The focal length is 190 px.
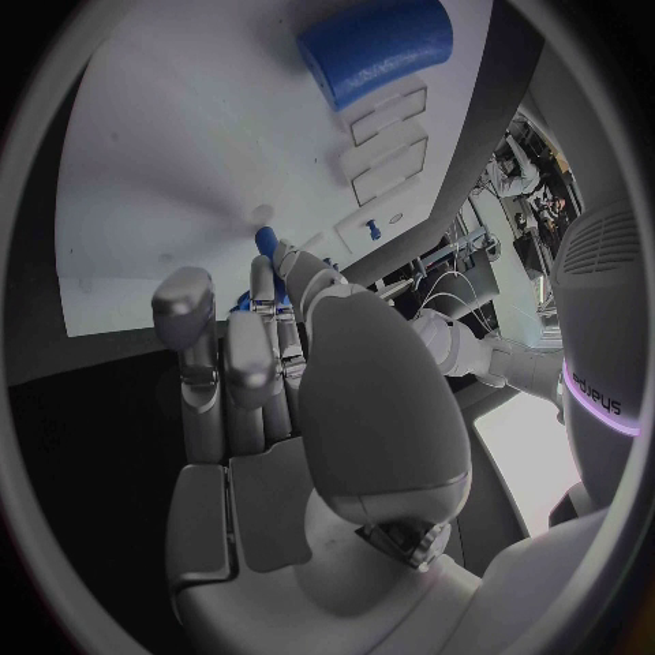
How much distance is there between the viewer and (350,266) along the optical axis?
1.203ft

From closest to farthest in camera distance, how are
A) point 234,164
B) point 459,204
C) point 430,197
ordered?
1. point 234,164
2. point 430,197
3. point 459,204

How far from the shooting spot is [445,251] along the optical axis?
44.41 inches

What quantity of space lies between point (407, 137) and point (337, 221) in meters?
0.11

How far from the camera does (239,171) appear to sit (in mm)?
86

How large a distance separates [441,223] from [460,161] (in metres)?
0.23

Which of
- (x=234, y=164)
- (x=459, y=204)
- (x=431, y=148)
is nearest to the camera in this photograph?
(x=234, y=164)

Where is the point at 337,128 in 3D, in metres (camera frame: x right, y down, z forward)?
(0.009, -0.102, 0.092)

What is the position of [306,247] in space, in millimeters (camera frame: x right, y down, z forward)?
(-20, -75, 209)

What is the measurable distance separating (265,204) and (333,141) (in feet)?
0.20

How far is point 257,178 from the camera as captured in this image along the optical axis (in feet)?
0.32

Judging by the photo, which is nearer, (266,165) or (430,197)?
(266,165)

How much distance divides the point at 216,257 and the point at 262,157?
81 mm

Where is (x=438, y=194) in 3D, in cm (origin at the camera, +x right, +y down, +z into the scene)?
(18.6, -17.1, 23.1)

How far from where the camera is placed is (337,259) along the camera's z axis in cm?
29.3

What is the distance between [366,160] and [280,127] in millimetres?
62

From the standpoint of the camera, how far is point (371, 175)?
0.390ft

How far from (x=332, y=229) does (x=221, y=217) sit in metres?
0.13

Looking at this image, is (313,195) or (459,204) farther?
(459,204)

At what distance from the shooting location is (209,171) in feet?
0.24

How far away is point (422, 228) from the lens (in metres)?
0.35

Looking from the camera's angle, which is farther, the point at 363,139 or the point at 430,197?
the point at 430,197

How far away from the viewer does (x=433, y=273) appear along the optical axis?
4.434 feet
